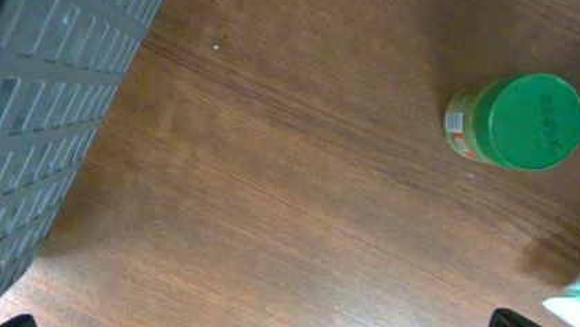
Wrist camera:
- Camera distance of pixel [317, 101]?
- 39.1 cm
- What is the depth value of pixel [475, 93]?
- 35.2 cm
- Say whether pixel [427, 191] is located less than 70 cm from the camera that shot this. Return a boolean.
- true
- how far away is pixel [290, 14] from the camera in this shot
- 38.4 cm
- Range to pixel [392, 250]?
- 40.3 cm
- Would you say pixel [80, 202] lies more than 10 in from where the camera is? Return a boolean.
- true
